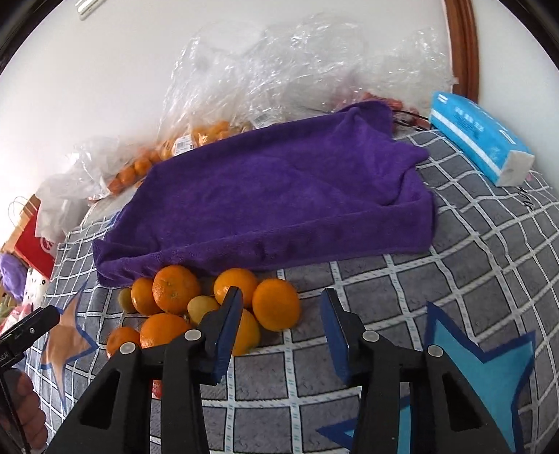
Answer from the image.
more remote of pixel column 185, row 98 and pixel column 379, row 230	Pixel column 185, row 98
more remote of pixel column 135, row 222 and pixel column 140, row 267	Pixel column 135, row 222
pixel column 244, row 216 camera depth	0.223 m
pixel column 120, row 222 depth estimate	0.231 m
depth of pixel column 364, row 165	0.234 m
